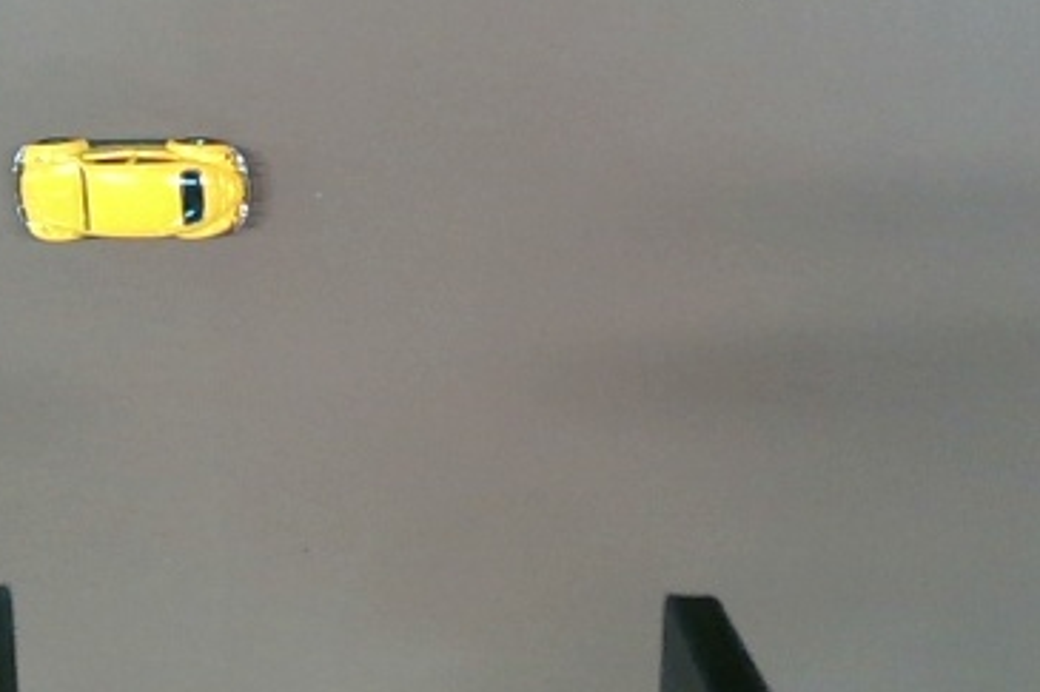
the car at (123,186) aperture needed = 4.5 cm
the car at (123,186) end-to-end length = 10.7 cm
